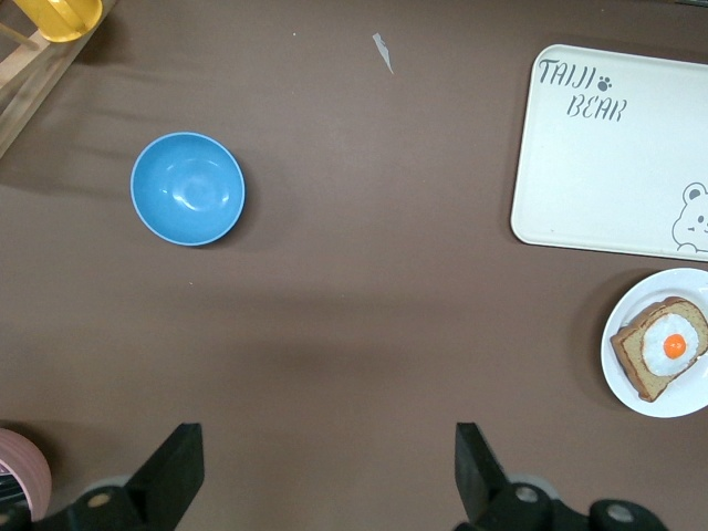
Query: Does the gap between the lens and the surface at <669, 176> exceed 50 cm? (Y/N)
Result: Y.
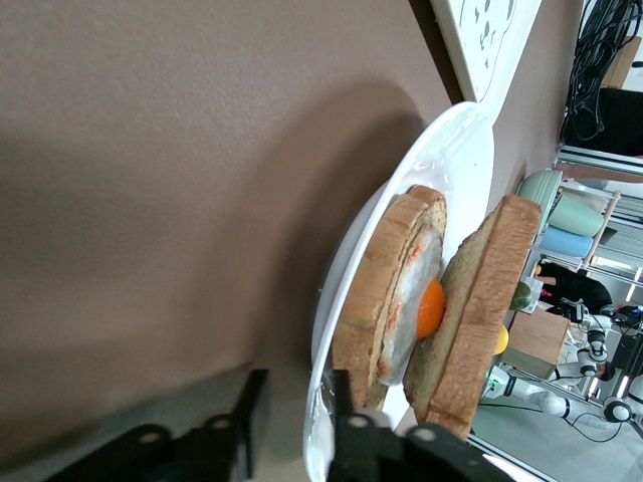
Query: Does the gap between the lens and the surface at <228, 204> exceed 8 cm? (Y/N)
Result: Y.
